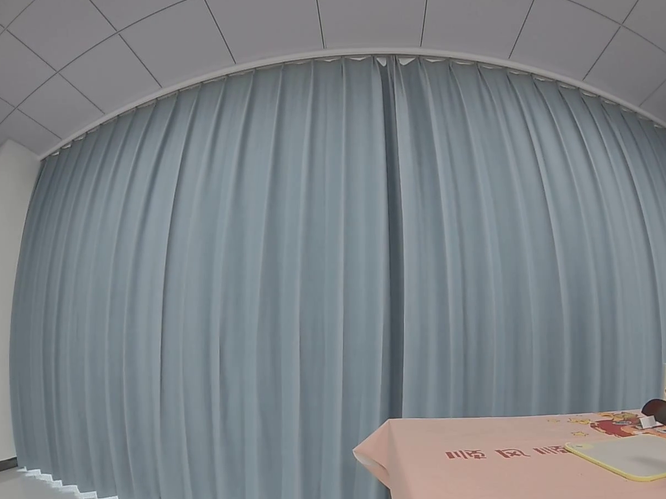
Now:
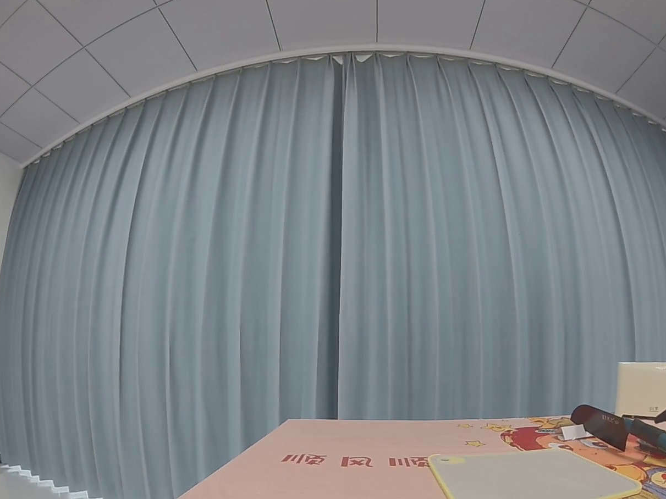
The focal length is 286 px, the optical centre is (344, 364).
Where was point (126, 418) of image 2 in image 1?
[167, 420]
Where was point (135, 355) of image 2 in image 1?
[178, 354]
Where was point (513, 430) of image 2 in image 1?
[595, 423]
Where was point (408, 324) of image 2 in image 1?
[465, 326]
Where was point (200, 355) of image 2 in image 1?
[254, 355]
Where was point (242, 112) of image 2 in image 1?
[288, 108]
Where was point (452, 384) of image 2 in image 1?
[506, 384]
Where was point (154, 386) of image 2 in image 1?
[200, 386]
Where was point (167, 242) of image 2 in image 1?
[213, 237]
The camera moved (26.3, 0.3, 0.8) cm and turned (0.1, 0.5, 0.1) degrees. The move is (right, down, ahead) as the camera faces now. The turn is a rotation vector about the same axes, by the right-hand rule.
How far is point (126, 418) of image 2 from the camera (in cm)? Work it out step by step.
Same point in image 1: (167, 420)
Lens distortion: too large to triangulate
Estimated depth ≈ 135.0 cm
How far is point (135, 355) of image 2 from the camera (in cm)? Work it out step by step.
Same point in image 1: (178, 354)
Lens distortion: too large to triangulate
Estimated depth ≈ 134.4 cm
